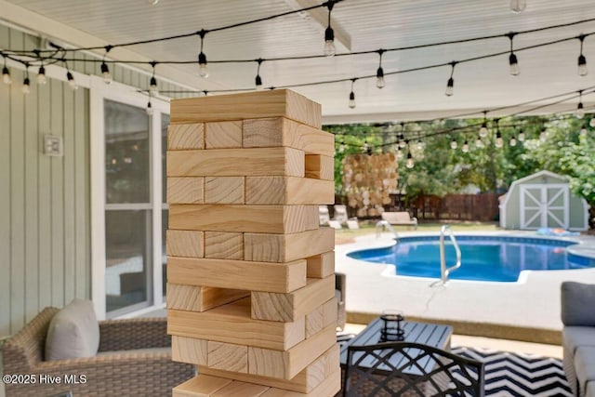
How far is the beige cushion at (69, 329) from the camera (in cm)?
252.3
